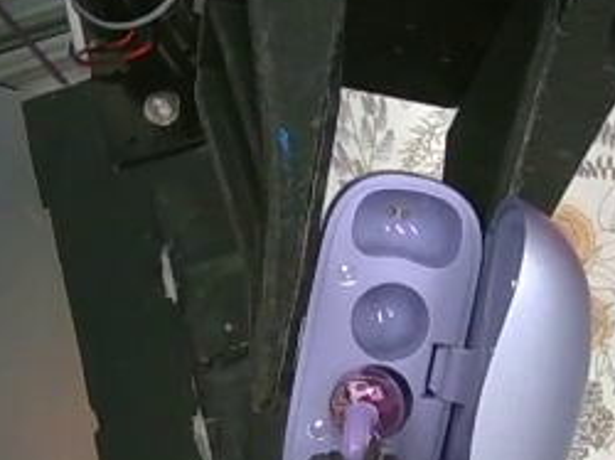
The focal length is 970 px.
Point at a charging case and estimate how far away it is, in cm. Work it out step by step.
Position in the image: (478, 318)
Edges: (300, 338), (581, 400)
Apparent size = sqrt((581 - 300)^2 + (400 - 338)^2) = 288 px
Actual size: about 4.8 cm
Depth = focal length * actual size / apparent size = 970 * 4.8 / 288 = 16.2 cm
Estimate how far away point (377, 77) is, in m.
0.21
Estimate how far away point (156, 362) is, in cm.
49.2
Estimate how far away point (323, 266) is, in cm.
16.2
